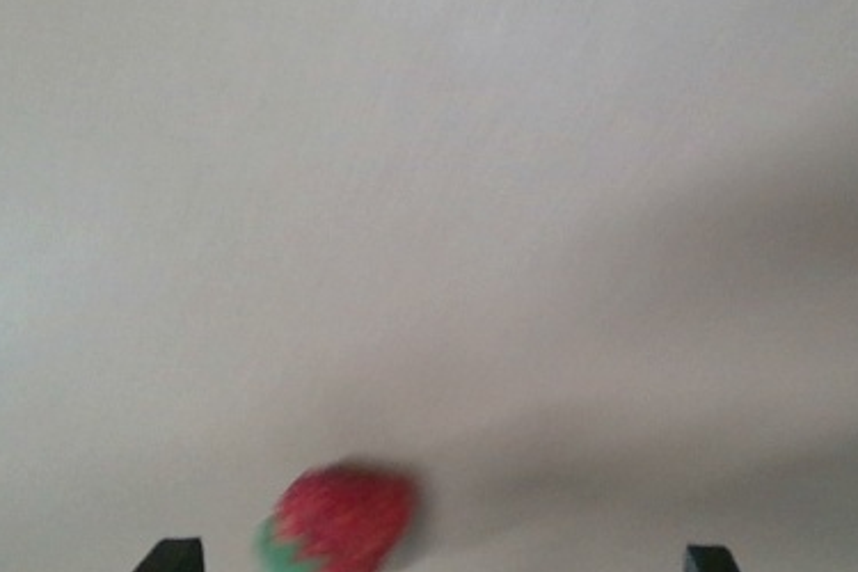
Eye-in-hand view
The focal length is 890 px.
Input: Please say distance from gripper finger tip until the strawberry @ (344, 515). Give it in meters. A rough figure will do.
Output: About 0.07 m.
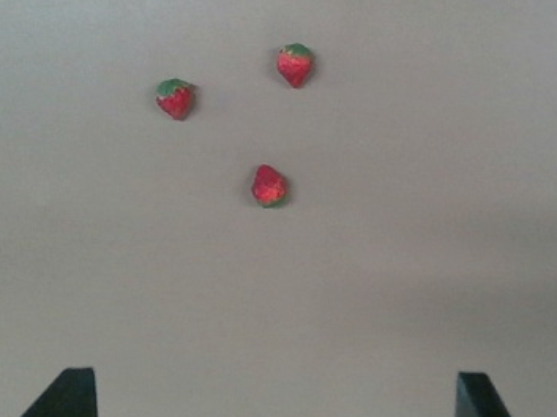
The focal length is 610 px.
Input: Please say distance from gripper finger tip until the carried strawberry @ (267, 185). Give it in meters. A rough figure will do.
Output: About 0.40 m.
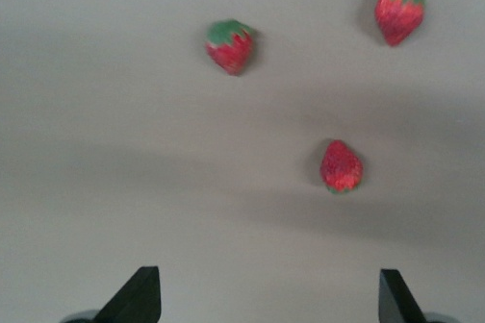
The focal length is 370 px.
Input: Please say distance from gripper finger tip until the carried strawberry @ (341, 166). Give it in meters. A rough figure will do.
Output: About 0.12 m.
